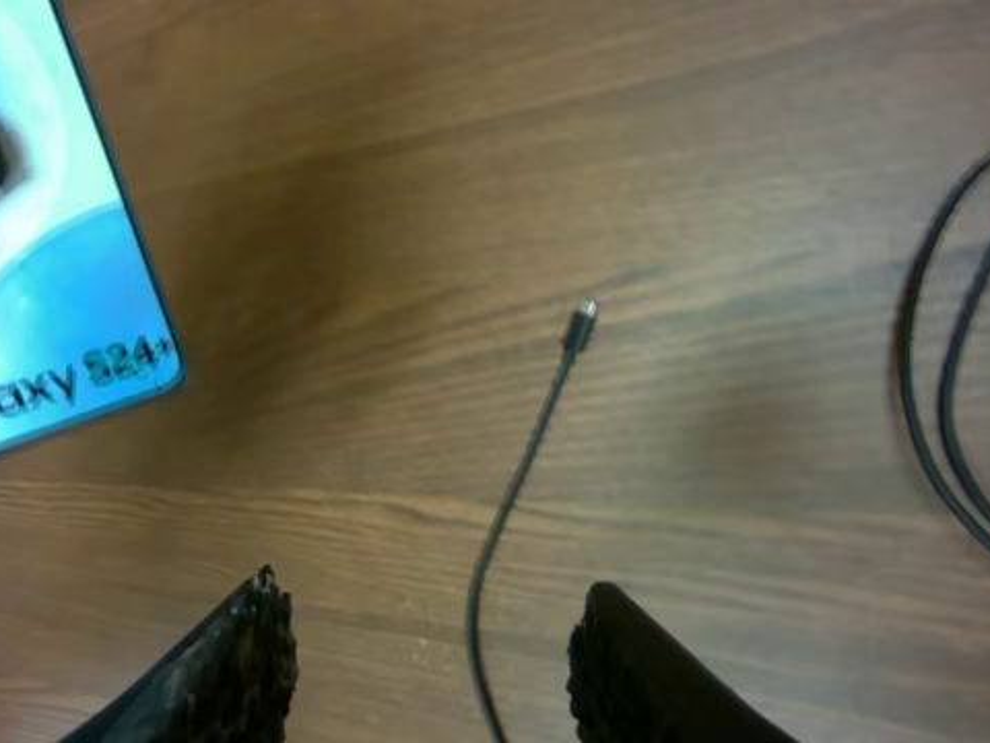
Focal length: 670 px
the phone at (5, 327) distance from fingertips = 6.0 inches
